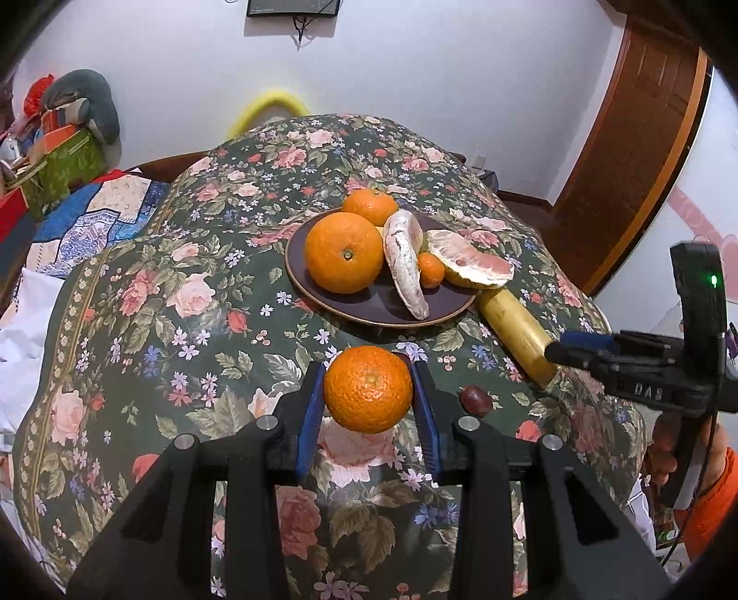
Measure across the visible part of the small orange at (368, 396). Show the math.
Physical size ≈ 3.5 cm
Edges: (368, 345), (368, 434)
Size in pixels = 434 - 345 = 89 px
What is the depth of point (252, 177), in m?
0.441
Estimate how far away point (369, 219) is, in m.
0.283
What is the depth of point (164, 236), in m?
0.262
